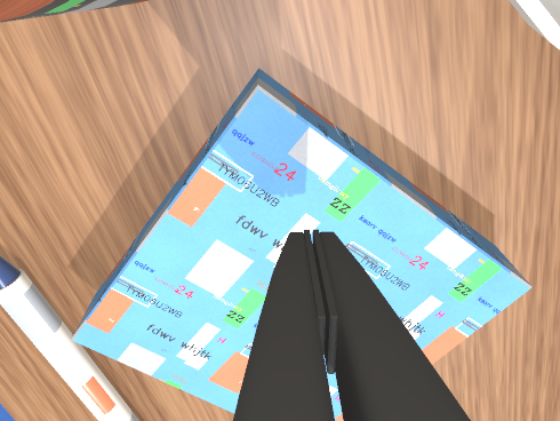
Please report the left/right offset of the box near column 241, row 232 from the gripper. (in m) Left 0.020 metres
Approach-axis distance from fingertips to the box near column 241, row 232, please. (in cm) ~2.0 centimetres
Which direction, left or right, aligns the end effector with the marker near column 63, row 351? Left
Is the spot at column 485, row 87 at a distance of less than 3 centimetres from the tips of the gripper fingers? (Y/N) N
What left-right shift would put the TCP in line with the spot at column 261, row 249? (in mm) Left 14 millimetres
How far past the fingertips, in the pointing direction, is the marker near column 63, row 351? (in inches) ~1.5 inches
